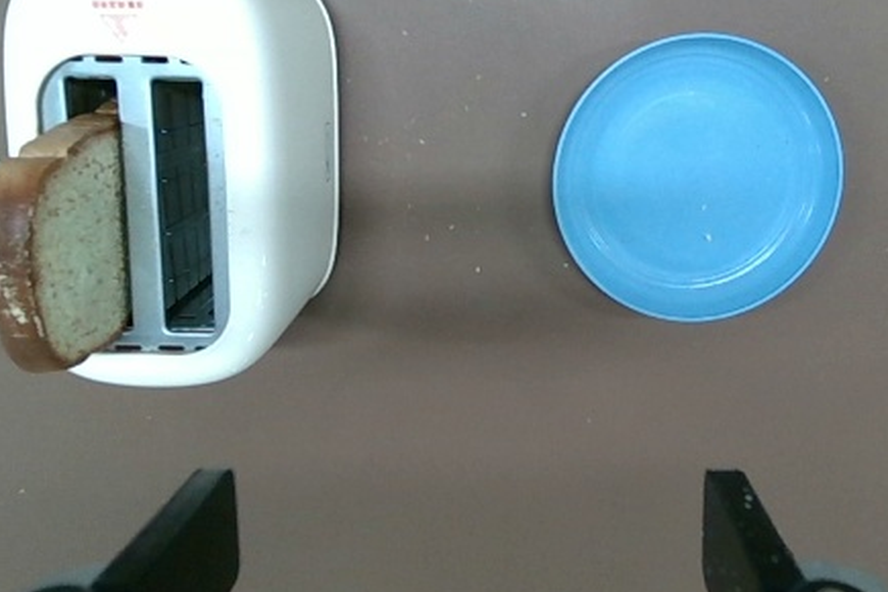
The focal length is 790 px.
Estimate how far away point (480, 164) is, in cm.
55.5
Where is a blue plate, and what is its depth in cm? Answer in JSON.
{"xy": [701, 152], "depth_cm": 55.0}
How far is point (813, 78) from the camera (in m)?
0.550
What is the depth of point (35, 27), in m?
0.372
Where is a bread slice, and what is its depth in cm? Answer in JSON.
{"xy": [56, 203], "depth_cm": 33.3}
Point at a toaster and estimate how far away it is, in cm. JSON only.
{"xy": [211, 43], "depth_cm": 37.7}
